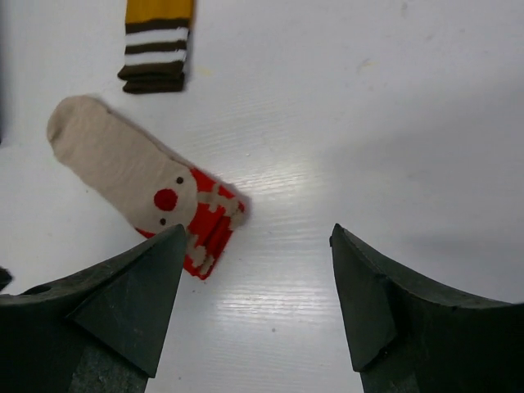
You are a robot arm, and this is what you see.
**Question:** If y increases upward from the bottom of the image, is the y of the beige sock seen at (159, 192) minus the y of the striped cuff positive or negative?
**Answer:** negative

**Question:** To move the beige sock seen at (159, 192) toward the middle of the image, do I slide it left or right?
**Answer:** right

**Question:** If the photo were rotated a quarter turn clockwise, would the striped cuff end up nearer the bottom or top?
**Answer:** top

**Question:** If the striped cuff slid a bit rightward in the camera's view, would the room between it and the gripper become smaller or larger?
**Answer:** smaller

